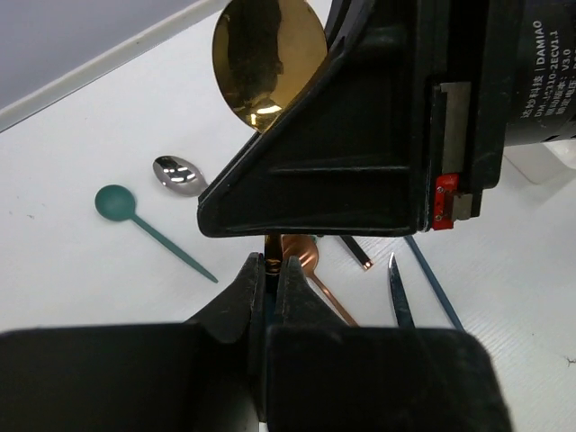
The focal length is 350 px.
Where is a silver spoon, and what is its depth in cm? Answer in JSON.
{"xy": [178, 175], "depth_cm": 40.7}
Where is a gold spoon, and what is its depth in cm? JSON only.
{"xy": [268, 44], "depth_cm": 11.4}
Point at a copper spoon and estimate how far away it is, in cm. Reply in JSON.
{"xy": [301, 247], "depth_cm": 37.7}
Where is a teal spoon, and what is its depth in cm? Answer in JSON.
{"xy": [114, 202], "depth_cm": 40.7}
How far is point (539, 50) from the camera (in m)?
0.110
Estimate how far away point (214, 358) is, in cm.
4.5
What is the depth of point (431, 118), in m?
0.110
